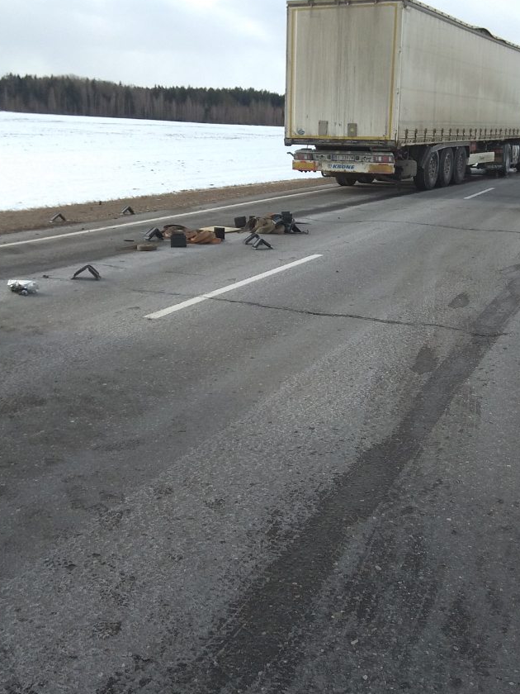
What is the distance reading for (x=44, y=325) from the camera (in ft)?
21.9

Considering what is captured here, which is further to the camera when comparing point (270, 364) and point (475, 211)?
point (475, 211)

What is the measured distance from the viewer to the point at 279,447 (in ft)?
14.3

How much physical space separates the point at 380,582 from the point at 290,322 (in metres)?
3.97

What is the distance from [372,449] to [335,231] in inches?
334

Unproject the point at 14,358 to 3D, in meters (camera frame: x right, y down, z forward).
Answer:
(-1.82, 0.08, 5.75)

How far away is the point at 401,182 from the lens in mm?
23176

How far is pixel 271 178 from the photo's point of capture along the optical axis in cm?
2673

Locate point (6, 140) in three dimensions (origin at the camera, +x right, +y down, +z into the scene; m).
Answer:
(-14.57, -11.85, 43.96)

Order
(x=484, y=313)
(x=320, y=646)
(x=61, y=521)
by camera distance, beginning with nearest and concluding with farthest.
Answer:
(x=320, y=646) → (x=61, y=521) → (x=484, y=313)

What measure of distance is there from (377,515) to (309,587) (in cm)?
67

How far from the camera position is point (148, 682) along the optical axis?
260 cm

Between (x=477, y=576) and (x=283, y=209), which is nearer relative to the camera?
(x=477, y=576)

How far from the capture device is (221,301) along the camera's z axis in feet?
24.9

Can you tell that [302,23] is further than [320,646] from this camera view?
Yes

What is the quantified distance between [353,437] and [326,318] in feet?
8.94

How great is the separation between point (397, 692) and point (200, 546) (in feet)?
3.59

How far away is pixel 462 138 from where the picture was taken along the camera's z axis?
21725 mm

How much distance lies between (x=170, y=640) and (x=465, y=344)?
13.9 ft

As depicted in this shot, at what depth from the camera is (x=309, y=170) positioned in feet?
60.2

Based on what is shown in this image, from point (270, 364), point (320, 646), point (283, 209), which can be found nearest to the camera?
point (320, 646)

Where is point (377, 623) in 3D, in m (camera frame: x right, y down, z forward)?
(0.44, 1.02, 2.91)

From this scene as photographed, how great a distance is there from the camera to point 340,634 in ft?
9.33
